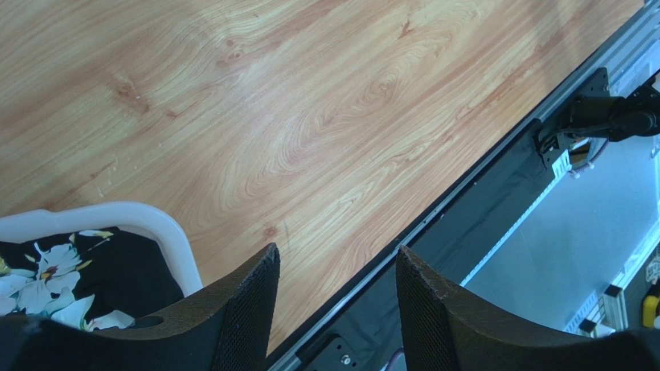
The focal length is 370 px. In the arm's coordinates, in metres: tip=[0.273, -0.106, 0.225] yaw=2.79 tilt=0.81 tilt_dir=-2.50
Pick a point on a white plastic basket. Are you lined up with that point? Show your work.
White plastic basket: at (142, 219)
Spot straight below the gripper: (217, 182)
Offset right in the picture ≈ -0.066 m
Offset up in the picture ≈ -0.003 m
Picture right, in the arm's axes = (cos(yaw), sin(yaw)) = (cos(2.79), sin(2.79)) = (-0.939, 0.344)
Picture up, in the arm's axes = (-sin(yaw), cos(yaw)) = (-0.344, -0.939)
Move = offset right × picture right + offset up × picture up = -0.066 × (-0.939, 0.344) + (-0.003) × (-0.344, -0.939) = (0.063, -0.020) m
New position = tip + move = (0.273, -0.106) + (0.063, -0.020) = (0.336, -0.126) m
Length of the move = √(0.063² + (-0.020)²) = 0.066 m
Lined up (within 0.02 m)? 0.066 ≥ 0.02, so no
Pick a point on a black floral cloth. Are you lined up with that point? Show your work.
Black floral cloth: at (86, 277)
Spot straight below the gripper: (217, 182)
Offset right in the picture ≈ -0.093 m
Offset up in the picture ≈ -0.020 m
Picture right, in the arm's axes = (cos(yaw), sin(yaw)) = (cos(2.79), sin(2.79)) = (-0.939, 0.344)
Picture up, in the arm's axes = (-sin(yaw), cos(yaw)) = (-0.344, -0.939)
Move = offset right × picture right + offset up × picture up = -0.093 × (-0.939, 0.344) + (-0.020) × (-0.344, -0.939) = (0.094, -0.013) m
New position = tip + move = (0.273, -0.106) + (0.094, -0.013) = (0.367, -0.119) m
Length of the move = √(0.094² + (-0.013)²) = 0.095 m
Lined up (within 0.02 m)? 0.095 ≥ 0.02, so no
